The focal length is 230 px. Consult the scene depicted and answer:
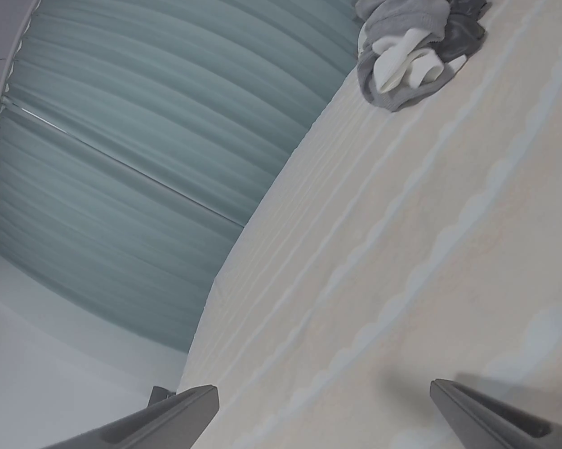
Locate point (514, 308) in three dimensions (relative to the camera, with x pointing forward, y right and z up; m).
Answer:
(0.067, 0.102, -0.032)

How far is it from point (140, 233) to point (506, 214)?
2.01m

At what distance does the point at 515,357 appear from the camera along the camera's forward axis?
55 millimetres

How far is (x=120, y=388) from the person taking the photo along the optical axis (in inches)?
64.97

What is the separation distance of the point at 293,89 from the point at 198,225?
1.09 meters

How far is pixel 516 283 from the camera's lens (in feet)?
0.23

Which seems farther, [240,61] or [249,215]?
[249,215]

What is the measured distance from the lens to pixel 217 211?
164.1cm

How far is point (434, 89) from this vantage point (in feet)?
0.75

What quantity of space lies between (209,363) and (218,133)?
1323mm

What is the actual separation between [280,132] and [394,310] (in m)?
1.46

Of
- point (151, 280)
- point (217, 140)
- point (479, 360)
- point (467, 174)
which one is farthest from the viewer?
point (151, 280)

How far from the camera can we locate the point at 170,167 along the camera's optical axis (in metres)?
1.53

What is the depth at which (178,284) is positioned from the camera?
187.7 centimetres

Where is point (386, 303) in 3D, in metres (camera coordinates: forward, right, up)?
(0.141, 0.072, -0.052)

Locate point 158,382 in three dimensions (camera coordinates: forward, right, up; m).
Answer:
(1.817, -1.241, -1.434)

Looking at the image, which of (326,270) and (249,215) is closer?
(326,270)

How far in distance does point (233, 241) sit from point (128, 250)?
886 millimetres

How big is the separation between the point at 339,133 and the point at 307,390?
51.9cm

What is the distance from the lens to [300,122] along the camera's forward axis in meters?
1.43

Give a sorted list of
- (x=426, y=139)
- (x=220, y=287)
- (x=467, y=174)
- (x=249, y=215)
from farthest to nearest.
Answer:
(x=249, y=215), (x=220, y=287), (x=426, y=139), (x=467, y=174)

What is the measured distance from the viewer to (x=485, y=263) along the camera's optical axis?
92 mm
